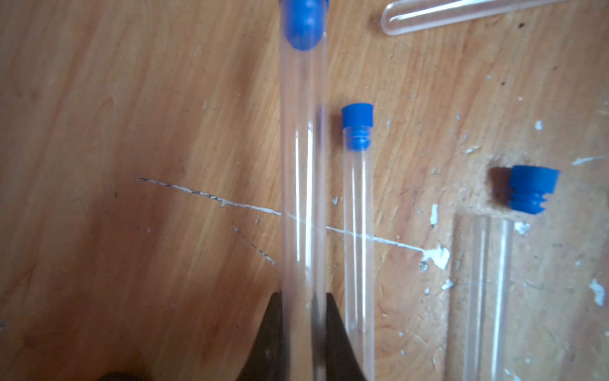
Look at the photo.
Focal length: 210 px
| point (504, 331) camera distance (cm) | 10.6 |
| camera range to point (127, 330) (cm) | 12.5 |
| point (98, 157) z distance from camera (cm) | 13.2 |
